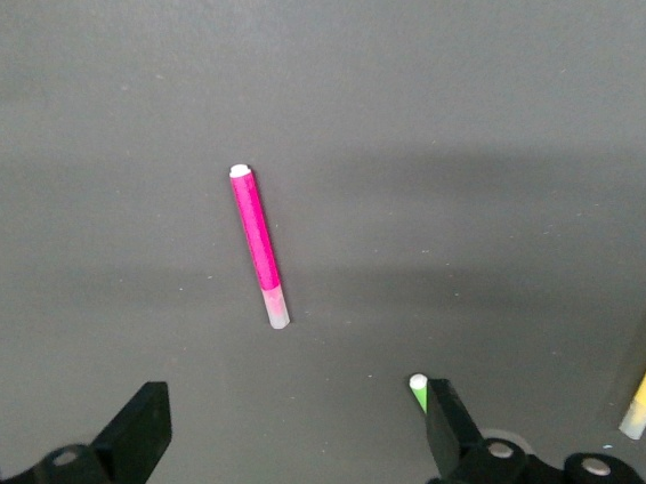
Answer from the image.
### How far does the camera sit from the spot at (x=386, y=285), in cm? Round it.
Estimated at 35 centimetres.

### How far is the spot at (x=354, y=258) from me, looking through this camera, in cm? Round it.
Roughly 34 centimetres from the viewpoint.

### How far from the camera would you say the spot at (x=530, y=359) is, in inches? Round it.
Roughly 14 inches from the viewpoint.

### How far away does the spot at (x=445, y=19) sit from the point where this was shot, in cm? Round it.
The camera is 28 centimetres from the spot at (x=445, y=19).

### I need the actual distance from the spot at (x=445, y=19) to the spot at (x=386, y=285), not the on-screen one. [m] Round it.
Roughly 0.19 metres.

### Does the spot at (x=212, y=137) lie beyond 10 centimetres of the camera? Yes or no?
Yes

